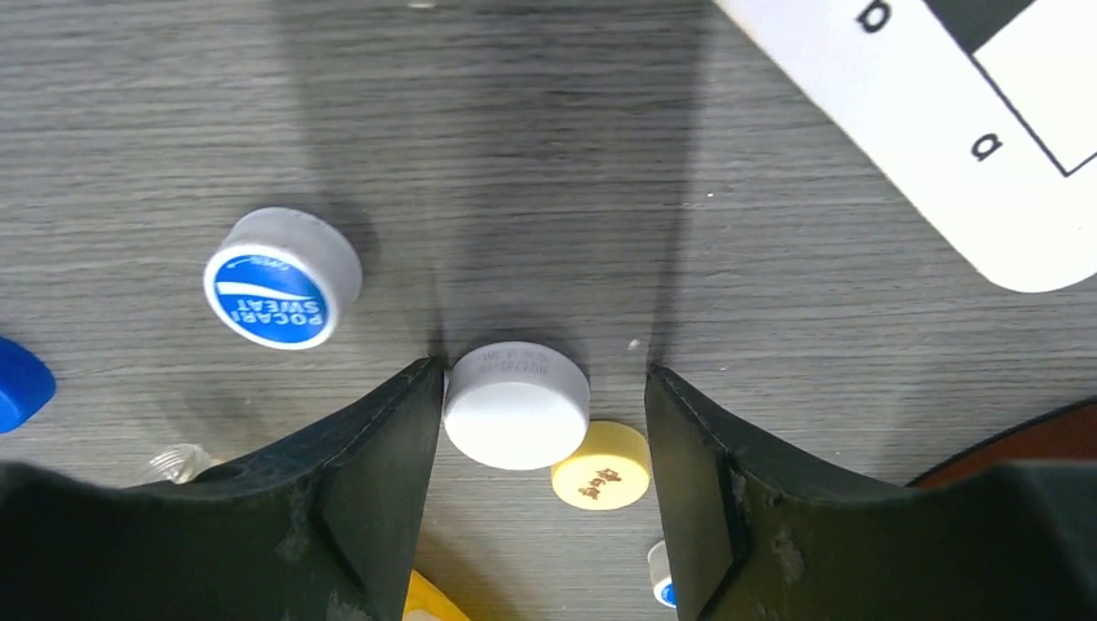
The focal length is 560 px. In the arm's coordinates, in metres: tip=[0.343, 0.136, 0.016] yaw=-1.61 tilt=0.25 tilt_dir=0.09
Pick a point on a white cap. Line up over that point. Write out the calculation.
White cap: at (519, 388)
Where the gripper would land: (539, 375)
Gap right in the image ~ -0.004 m
Gap up in the image ~ 0.006 m, ignoring height (the point only appears below the landing spot because of the viewpoint)
Image right, in the arm's axes = (cos(yaw), sin(yaw)) = (cos(-1.61), sin(-1.61)) = (-0.039, -0.999)
Image up, in the arm's axes = (-sin(yaw), cos(yaw)) = (0.999, -0.039)
Move = gap right * image right + gap up * image up = -0.004 * (-0.039, -0.999) + 0.006 * (0.999, -0.039) = (0.006, 0.004) m
New position = tip + move = (0.343, 0.136) + (0.006, 0.004) = (0.349, 0.140) m
Length of the move = sqrt(0.006**2 + 0.004**2) = 0.007 m
Lined up already (within 0.02 m)? 0.007 < 0.02, so yes
